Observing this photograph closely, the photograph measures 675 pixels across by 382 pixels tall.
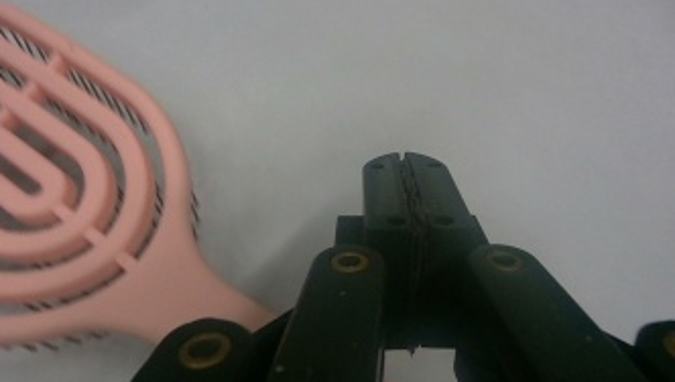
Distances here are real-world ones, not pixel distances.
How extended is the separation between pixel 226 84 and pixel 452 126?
86 mm

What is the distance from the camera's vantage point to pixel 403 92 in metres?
0.167

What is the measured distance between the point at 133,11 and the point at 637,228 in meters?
0.209

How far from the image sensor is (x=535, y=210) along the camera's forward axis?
0.146 m

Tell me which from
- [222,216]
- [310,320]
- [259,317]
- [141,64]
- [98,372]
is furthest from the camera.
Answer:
[141,64]

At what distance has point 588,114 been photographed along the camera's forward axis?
0.164m

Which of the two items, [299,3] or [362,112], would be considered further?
[299,3]

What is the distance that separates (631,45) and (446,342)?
17.0cm

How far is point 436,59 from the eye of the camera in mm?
175

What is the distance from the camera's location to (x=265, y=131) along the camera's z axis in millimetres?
158

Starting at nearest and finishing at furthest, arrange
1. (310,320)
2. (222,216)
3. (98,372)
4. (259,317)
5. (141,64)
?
(310,320), (259,317), (98,372), (222,216), (141,64)

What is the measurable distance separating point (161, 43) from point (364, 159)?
0.095 m

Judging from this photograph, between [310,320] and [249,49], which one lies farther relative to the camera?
[249,49]

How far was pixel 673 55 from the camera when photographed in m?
0.178

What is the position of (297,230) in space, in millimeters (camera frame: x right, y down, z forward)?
(-12, 13, 142)

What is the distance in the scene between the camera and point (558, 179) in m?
0.151

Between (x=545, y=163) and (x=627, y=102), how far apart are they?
0.160ft

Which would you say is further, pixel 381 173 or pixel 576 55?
pixel 576 55

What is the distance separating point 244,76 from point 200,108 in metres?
0.021

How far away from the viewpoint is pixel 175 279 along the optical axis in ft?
0.356

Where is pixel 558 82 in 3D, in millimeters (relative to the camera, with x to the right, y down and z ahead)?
(88, -44, 171)

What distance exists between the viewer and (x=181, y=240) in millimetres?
111

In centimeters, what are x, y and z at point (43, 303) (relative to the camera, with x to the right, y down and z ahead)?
(-6.8, 2.6, 10.6)
